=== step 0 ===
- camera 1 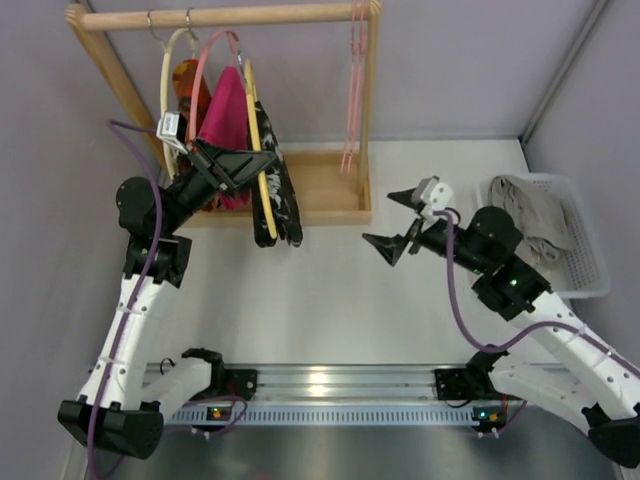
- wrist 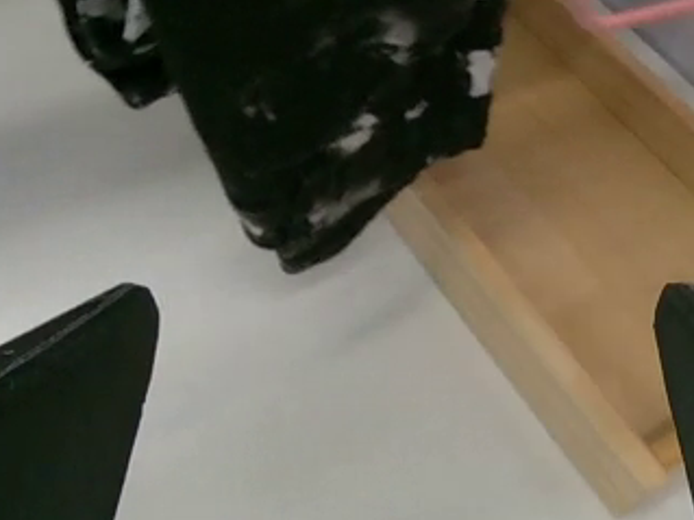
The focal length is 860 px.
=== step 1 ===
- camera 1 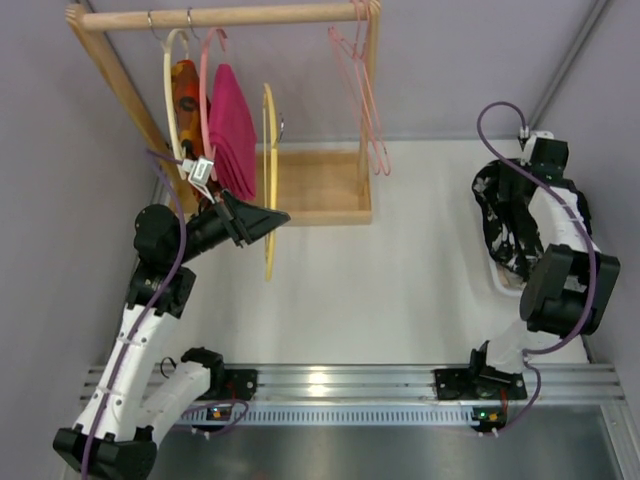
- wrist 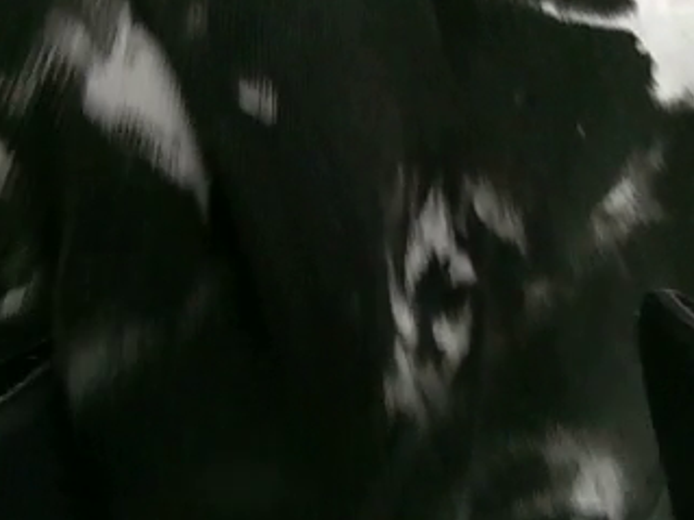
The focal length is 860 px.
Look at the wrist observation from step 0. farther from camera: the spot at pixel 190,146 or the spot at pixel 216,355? spot at pixel 190,146
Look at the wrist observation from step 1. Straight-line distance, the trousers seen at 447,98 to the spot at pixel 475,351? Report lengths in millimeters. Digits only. 47
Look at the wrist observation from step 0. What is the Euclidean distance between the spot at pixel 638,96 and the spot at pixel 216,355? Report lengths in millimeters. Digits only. 375
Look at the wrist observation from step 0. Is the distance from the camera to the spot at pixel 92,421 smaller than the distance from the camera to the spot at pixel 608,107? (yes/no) Yes.
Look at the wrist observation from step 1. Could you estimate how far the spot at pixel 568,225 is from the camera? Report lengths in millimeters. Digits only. 174
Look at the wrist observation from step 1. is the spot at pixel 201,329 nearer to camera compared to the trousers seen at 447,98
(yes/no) Yes.
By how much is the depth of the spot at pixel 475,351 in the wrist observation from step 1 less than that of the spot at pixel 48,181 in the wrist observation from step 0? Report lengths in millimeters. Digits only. 432
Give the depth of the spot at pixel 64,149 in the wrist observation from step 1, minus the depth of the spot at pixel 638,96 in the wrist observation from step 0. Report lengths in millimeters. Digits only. -545
